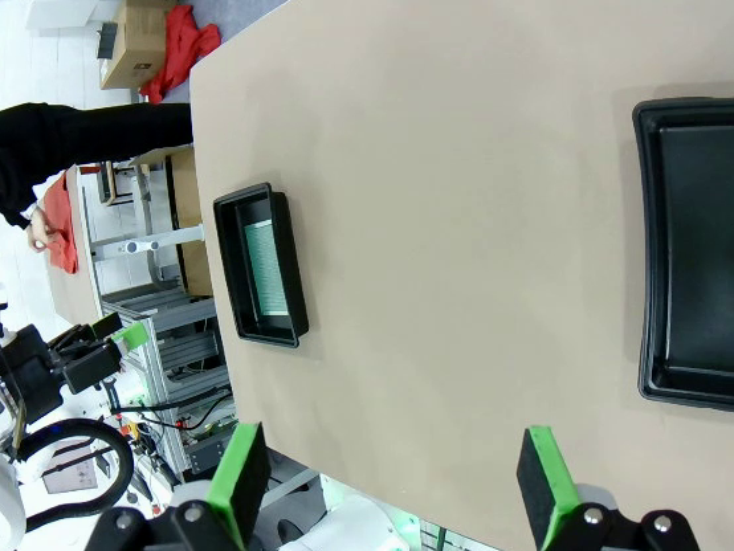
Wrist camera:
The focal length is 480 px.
Which is nearer to us in this shot, pixel (281, 341) or pixel (647, 297)?

pixel (647, 297)

How far into the scene is pixel (72, 492), counting from the camera? A rough figure will do. Don't use digits.

eighty-six inches

What's the range from the camera to pixel (375, 396)? A rough figure will do. Don't use digits.

nineteen inches

Is it pixel (570, 192) or pixel (220, 15) that's farther from the camera?

pixel (220, 15)

What's the depth of pixel (203, 32) in this frame? A rough figure will do. Don't use digits.

eighty-one inches

